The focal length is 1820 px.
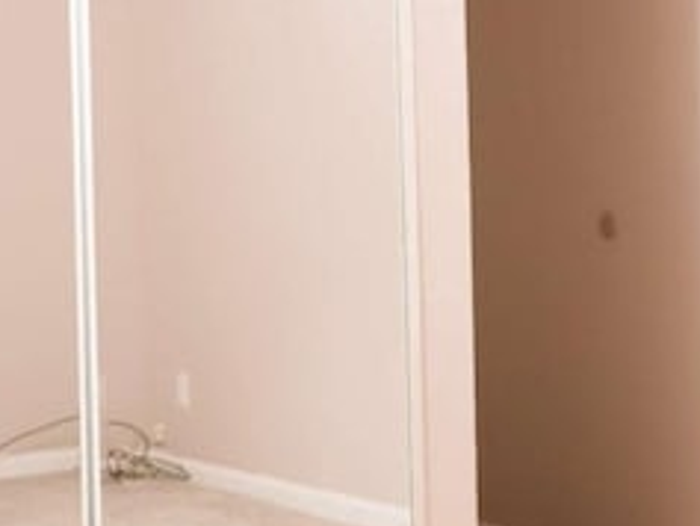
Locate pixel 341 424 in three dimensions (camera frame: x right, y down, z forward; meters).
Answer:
(-0.01, 0.29, 3.28)

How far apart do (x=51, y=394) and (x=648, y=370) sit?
1773 mm

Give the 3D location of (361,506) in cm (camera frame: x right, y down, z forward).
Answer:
(2, 44, 330)

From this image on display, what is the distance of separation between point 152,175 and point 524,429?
1.94 meters

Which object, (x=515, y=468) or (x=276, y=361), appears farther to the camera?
(x=515, y=468)

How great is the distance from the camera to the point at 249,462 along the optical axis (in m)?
3.20

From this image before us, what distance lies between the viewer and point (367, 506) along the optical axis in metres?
3.31

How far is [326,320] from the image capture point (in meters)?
3.29

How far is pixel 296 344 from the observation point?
3264mm

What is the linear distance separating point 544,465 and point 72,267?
1.98m

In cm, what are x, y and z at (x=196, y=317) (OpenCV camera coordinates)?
(-26, 9, 316)

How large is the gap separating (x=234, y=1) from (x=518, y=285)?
1.77 meters

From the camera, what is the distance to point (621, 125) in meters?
4.37

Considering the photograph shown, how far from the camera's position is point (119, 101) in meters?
3.06

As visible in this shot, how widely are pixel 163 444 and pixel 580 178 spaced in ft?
5.71

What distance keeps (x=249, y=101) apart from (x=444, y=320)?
532 millimetres

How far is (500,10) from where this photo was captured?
474 centimetres

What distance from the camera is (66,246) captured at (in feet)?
9.95

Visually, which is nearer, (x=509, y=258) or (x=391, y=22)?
(x=391, y=22)

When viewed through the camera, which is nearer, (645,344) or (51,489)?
(51,489)

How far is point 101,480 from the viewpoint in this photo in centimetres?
305
